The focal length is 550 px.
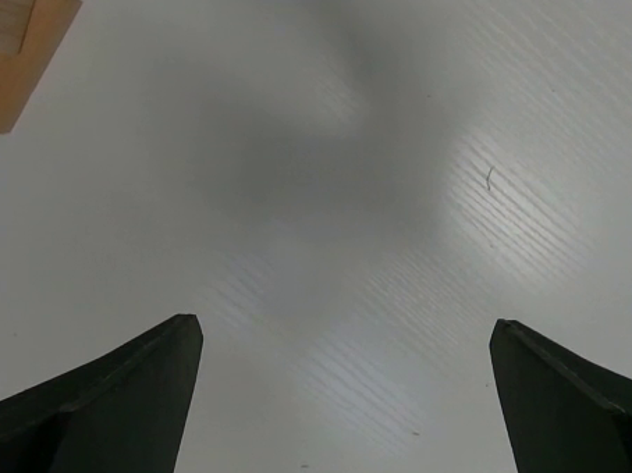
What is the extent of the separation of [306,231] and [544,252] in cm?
11.7

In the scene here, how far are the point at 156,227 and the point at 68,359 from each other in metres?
0.10

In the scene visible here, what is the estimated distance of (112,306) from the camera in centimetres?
29.6

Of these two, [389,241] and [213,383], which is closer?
[389,241]

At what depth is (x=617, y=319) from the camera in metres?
0.26

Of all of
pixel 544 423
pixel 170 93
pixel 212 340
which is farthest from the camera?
pixel 212 340

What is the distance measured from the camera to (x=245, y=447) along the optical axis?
310 millimetres

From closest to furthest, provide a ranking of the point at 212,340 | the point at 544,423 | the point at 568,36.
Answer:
the point at 544,423 → the point at 568,36 → the point at 212,340

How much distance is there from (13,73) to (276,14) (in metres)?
0.12

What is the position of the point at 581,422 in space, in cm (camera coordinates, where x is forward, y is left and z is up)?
(8.9, -4.5, -3.2)

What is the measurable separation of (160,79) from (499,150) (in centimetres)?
16.0

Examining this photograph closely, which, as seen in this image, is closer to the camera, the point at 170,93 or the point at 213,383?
the point at 170,93

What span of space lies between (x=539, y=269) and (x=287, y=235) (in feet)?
0.41

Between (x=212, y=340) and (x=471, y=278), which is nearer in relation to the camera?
(x=471, y=278)

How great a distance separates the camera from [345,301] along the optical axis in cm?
27.9

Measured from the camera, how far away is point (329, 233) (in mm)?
270

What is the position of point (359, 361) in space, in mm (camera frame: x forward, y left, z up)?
(287, -23, -66)

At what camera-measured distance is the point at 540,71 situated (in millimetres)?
239

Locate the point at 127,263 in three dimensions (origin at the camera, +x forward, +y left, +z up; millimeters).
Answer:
(288, 97, -14)

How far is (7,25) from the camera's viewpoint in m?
0.24

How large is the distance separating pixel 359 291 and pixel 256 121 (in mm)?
97

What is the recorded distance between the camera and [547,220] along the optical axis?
0.26 meters

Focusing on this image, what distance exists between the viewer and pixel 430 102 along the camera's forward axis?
24.8 cm
